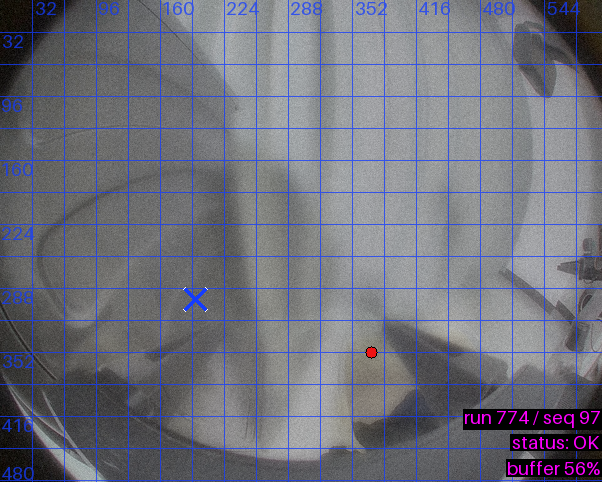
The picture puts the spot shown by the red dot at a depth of 35.9 cm.
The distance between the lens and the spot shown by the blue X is 14.8 cm.
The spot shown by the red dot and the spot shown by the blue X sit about 43.4 cm from each other.
